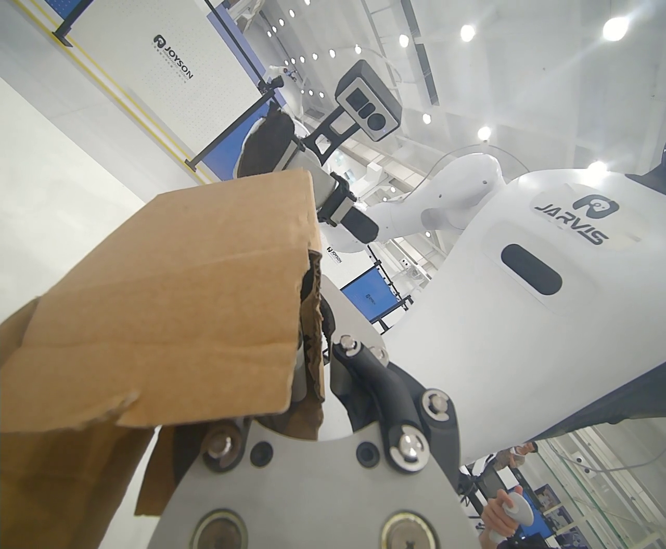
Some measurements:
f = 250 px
estimated 3D distance, the spot at 155,131 to the spot at 331,209 ... 2.91 m
estimated 3D distance, the white perforated wall panel seen at 174,57 to the blue display board seen at 371,298 ... 3.71 m
estimated 3D distance, the spot at 189,35 to the spot at 109,165 ... 1.35 m
estimated 3D distance, the spot at 278,16 to the spot at 79,68 ... 6.06 m
sensor-to-white perforated wall panel seen at 174,57 distance ... 1.97 m
